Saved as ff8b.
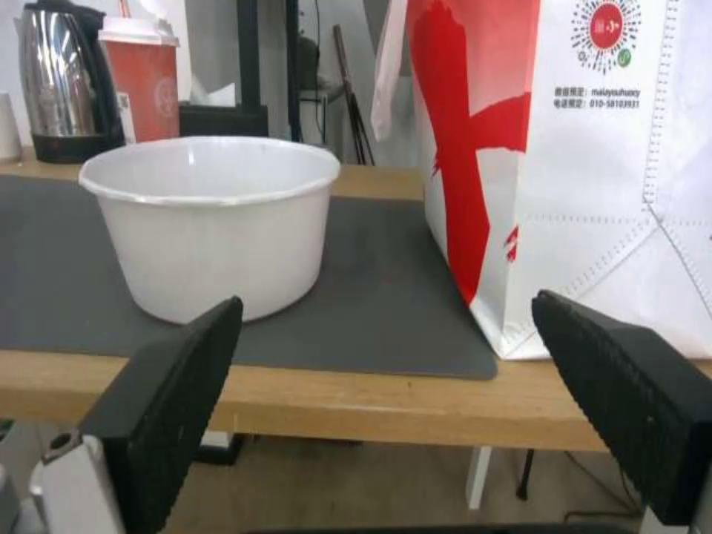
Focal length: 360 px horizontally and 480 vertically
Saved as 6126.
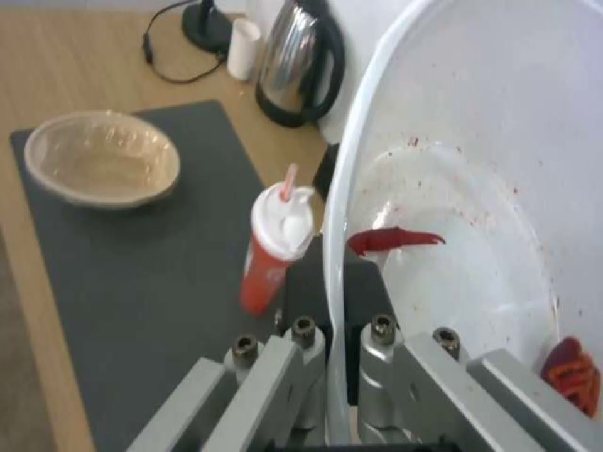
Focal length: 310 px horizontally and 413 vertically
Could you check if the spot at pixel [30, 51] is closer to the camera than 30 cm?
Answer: no
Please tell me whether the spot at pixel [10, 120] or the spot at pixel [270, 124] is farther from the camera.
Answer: the spot at pixel [270, 124]
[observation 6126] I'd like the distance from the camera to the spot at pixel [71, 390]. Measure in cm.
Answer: 40.2 cm
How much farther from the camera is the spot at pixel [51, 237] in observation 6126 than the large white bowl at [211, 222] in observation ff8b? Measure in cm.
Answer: 20.6 cm
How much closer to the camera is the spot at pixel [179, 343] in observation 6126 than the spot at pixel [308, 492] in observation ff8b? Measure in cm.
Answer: 72.4 cm
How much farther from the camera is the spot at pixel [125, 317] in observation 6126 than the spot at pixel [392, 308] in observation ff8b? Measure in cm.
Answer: 10.9 cm
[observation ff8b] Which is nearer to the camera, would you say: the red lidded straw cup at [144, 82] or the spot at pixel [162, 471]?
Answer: the spot at pixel [162, 471]
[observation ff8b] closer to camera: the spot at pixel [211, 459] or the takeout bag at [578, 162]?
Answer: the takeout bag at [578, 162]
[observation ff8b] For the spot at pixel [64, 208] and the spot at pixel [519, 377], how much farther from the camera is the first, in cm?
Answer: 23.9 cm
